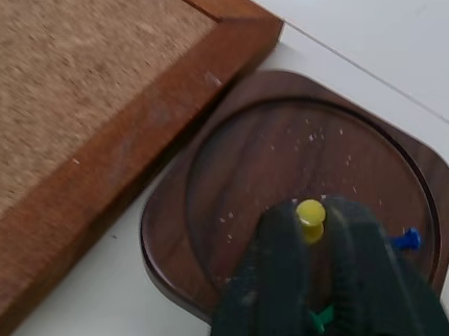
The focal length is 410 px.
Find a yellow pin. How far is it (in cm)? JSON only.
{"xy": [309, 215], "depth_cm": 9.5}
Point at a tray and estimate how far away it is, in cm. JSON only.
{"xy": [256, 163], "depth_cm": 13.0}
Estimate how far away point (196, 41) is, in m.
0.147
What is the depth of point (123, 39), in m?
0.139
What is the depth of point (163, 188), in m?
0.117
